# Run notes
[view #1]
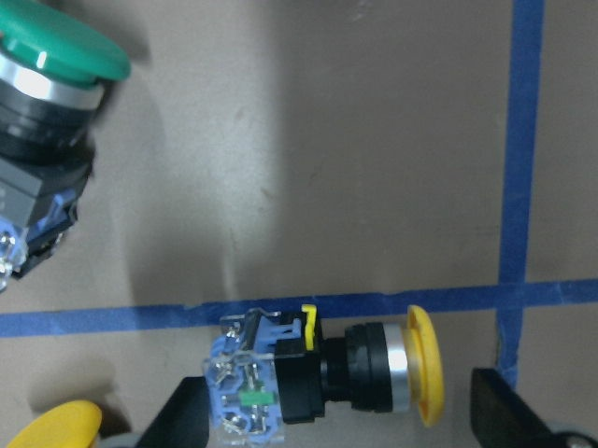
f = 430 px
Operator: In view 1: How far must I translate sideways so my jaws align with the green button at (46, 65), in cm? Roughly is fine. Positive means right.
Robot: -8
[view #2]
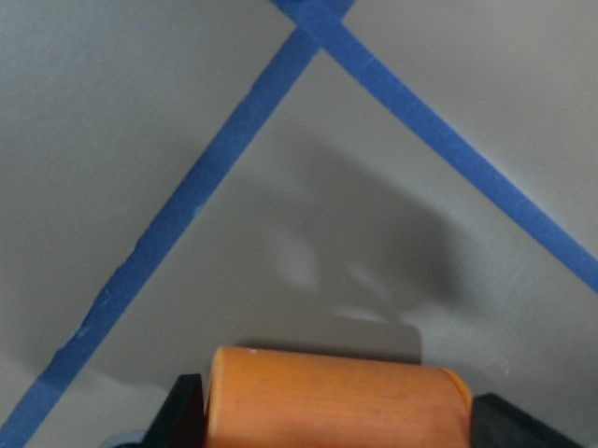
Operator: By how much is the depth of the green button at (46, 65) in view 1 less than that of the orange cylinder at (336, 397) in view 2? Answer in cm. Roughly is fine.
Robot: 2
